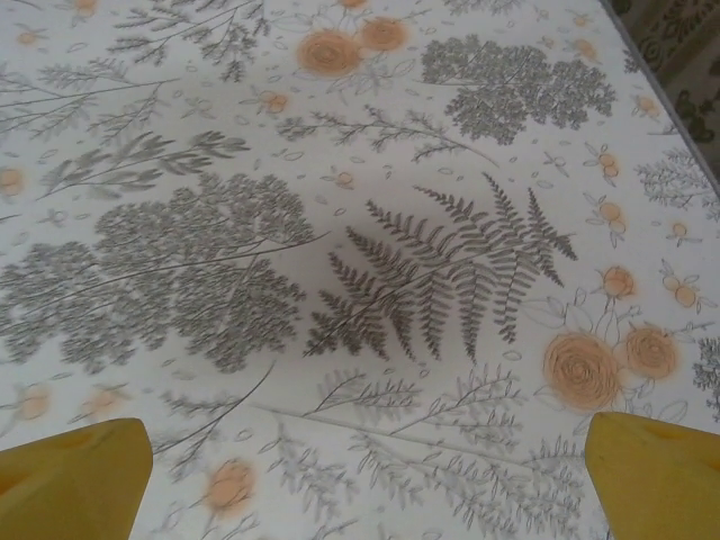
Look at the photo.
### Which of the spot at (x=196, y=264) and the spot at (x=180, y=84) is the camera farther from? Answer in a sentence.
Ranking the spot at (x=196, y=264) and the spot at (x=180, y=84) by depth, the farther comes out as the spot at (x=180, y=84).

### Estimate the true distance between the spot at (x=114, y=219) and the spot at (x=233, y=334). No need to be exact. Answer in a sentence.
The straight-line distance between the spot at (x=114, y=219) and the spot at (x=233, y=334) is 0.09 meters.

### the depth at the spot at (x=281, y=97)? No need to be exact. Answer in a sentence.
The range from the camera to the spot at (x=281, y=97) is 0.26 meters.

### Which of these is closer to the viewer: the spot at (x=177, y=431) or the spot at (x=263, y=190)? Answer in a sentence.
Between the spot at (x=177, y=431) and the spot at (x=263, y=190), the lens is nearest to the spot at (x=177, y=431).

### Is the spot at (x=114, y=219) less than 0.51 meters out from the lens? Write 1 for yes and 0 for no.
1

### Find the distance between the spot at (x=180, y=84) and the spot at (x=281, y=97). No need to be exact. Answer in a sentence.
In the real scene, the spot at (x=180, y=84) and the spot at (x=281, y=97) are separated by 0.06 meters, point to point.

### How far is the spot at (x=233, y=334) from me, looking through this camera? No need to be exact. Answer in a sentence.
The distance from the camera to the spot at (x=233, y=334) comes out to 0.21 meters.

